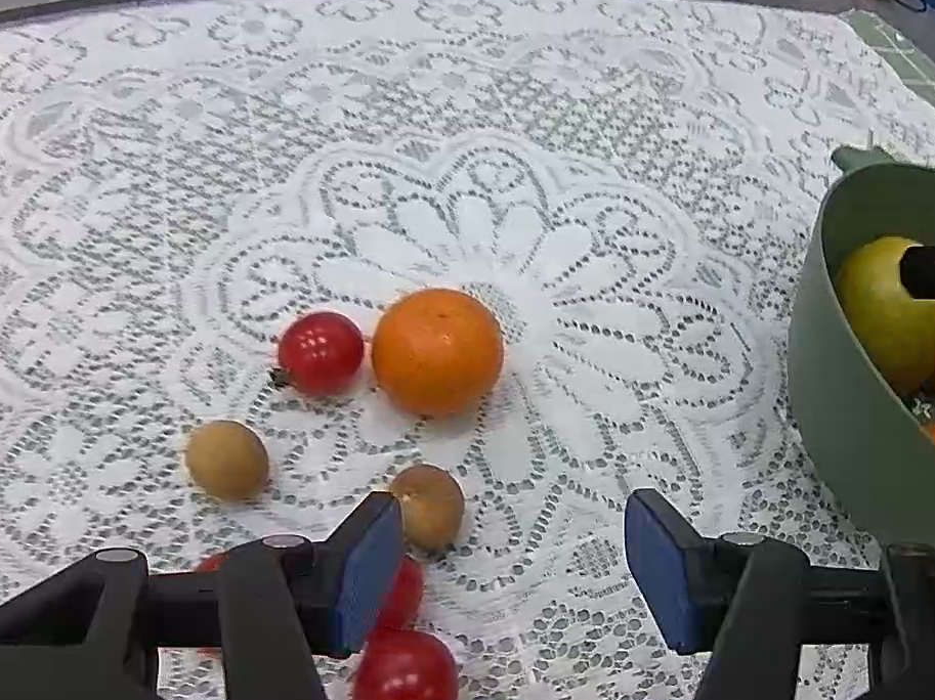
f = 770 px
To grasp the red tomato, the gripper must open about 1.3 in.
Measured in 3D, the distance from the red tomato @ [320, 350] to the green bowl @ [856, 450] is 7.6 in.
In camera coordinates, the red tomato has a depth of 10.5 in.
The scene depth at the green bowl is 9.7 in.
